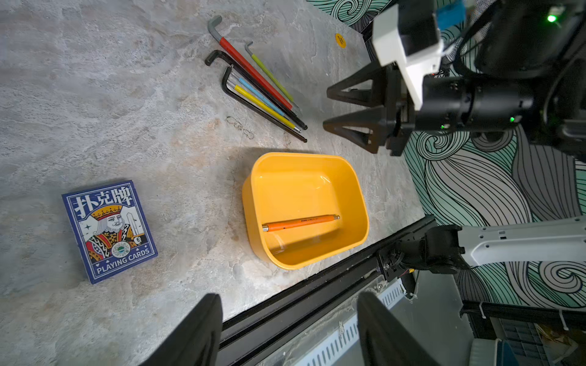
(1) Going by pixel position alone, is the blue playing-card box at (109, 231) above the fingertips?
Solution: Yes.
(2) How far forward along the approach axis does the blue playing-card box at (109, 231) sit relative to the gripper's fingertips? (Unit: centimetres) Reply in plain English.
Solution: In the gripper's forward direction, the gap from the tips to the blue playing-card box measures 11.2 centimeters.
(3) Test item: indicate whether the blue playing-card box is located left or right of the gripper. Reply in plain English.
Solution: Relative to the end effector, the blue playing-card box falls on the left.
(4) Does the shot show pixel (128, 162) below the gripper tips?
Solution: No.
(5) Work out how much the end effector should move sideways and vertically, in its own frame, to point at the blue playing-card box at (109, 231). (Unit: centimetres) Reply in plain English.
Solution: The in-plane displacement from the gripper axis to the blue playing-card box at (109, 231) amounts to 19.2 centimeters left and 5.0 centimeters down.
